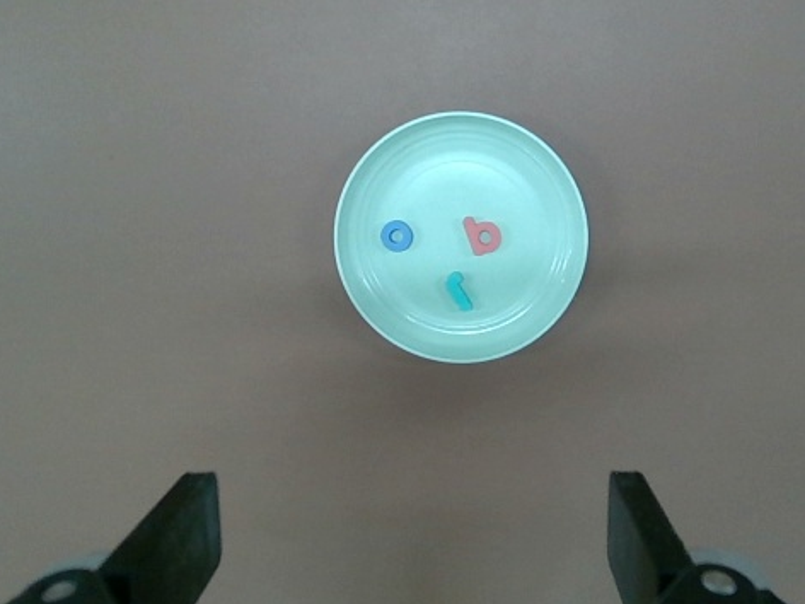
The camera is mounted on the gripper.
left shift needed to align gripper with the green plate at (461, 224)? no
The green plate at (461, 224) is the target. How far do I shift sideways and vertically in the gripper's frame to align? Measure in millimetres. Right by 13 mm, up by 39 mm.
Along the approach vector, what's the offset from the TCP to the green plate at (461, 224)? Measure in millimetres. Approximately 373 mm.
